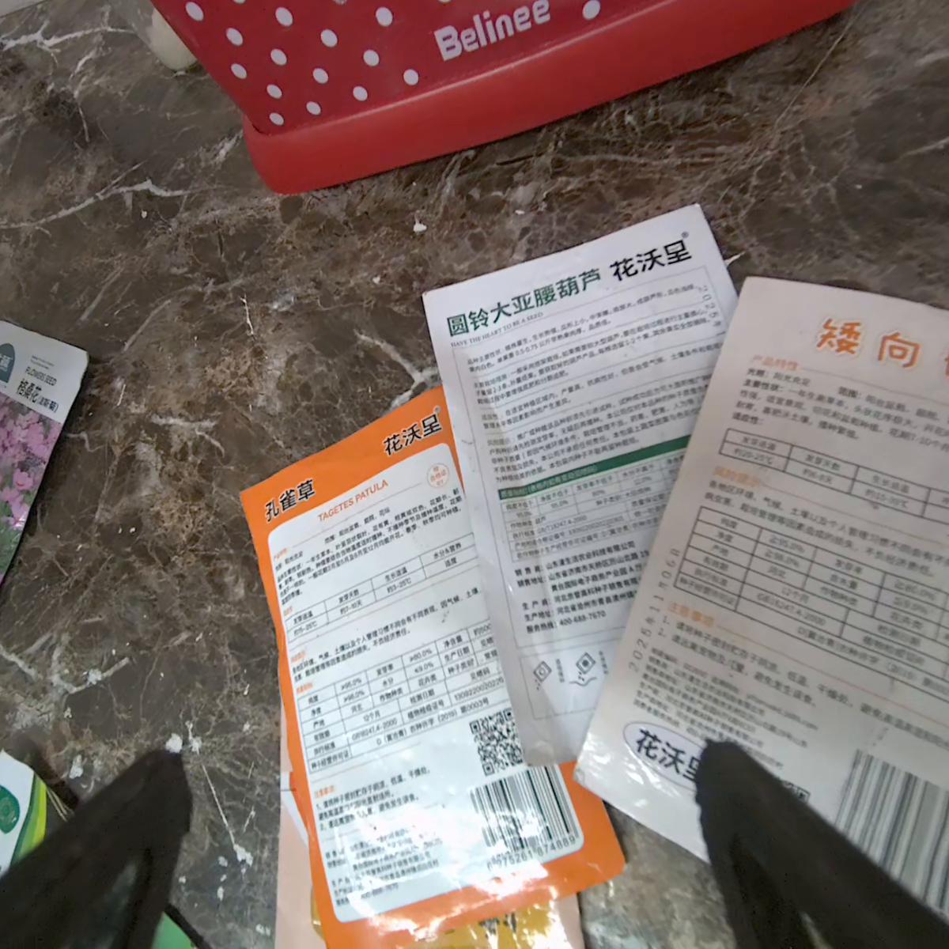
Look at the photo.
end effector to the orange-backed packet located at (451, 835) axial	46 mm
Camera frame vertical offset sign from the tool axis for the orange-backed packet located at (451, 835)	down
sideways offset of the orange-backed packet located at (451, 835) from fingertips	right by 3 mm
